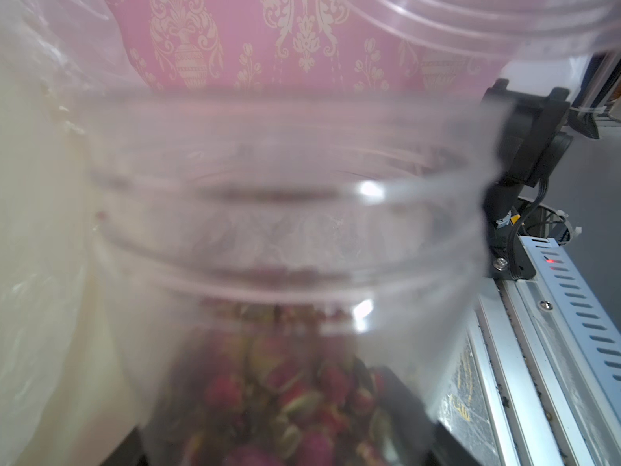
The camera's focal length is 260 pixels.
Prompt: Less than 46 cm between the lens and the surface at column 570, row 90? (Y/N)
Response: Y

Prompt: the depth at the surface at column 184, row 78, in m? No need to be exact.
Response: approx. 0.64 m

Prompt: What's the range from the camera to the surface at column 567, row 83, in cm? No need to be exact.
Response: approx. 25 cm

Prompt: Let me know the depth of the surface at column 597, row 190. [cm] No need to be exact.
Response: approx. 42 cm

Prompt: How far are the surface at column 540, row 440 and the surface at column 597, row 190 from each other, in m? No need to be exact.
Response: approx. 0.38 m

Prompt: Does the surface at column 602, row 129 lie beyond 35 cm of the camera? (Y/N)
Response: Y

